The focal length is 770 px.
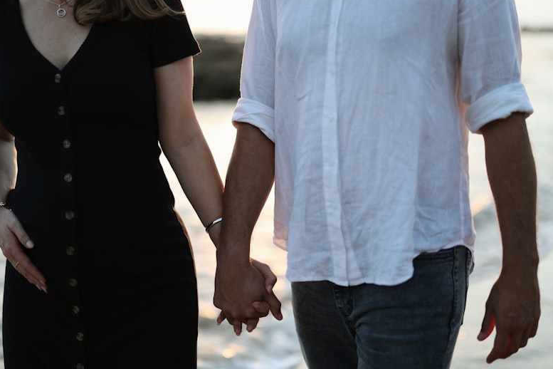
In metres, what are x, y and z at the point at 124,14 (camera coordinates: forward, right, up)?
(2.16, -0.43, 0.48)

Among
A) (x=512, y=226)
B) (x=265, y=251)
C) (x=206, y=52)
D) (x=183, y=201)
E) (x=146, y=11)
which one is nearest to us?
(x=512, y=226)

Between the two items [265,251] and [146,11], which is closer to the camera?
[146,11]

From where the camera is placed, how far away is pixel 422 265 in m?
1.85

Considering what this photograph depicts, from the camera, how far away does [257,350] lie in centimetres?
491

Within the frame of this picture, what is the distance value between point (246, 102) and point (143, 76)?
1.01 ft

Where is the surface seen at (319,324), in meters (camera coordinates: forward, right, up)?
(2.02, 0.11, -0.37)

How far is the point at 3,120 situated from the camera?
2164 millimetres

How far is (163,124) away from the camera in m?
2.24

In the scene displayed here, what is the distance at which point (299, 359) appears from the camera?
473 cm

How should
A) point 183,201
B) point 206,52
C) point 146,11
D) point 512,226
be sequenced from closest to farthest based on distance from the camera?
point 512,226, point 146,11, point 183,201, point 206,52

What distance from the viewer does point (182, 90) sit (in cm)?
222

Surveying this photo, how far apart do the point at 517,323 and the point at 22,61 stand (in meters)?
1.48

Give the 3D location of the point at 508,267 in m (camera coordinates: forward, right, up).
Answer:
(1.81, 0.54, -0.19)

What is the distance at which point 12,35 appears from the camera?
7.17ft

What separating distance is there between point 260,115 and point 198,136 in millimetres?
303

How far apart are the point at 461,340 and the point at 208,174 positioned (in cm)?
304

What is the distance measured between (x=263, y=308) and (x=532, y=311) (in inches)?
27.3

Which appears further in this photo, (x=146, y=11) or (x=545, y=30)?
(x=545, y=30)

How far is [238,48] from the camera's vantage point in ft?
72.8

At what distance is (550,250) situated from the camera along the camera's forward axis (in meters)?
6.69

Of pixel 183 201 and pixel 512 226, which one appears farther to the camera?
pixel 183 201

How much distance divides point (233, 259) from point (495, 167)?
726 millimetres
